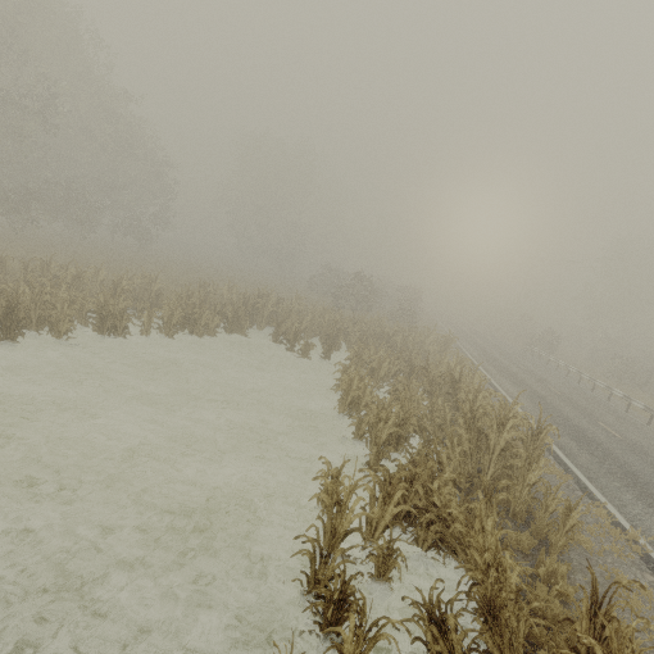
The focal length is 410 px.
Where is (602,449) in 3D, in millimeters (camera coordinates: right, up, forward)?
(9136, -4107, 13525)

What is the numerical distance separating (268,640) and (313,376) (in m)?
12.3

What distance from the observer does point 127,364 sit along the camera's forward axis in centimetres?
1320

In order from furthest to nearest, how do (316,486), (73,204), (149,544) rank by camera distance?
(73,204) > (316,486) > (149,544)

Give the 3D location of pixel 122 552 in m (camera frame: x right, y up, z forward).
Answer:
(-3.06, -3.37, 5.91)

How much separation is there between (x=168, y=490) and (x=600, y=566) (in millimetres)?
7996

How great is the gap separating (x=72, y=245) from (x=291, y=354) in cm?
2305

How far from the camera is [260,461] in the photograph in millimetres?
9455

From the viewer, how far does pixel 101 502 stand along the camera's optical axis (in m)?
6.83

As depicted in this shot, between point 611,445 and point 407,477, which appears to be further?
point 611,445

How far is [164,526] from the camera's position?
6.63 m

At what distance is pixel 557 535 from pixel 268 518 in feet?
16.9

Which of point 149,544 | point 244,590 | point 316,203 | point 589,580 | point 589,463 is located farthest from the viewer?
point 316,203

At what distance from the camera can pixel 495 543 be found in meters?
5.14

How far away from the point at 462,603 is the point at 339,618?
8.37 feet

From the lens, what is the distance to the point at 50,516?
246 inches

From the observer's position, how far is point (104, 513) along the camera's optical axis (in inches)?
259

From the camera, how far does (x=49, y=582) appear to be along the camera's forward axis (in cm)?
514

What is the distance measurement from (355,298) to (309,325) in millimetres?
14500

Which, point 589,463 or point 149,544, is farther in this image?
point 589,463

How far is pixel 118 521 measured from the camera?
6.50 meters

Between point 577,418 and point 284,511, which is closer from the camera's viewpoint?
point 284,511
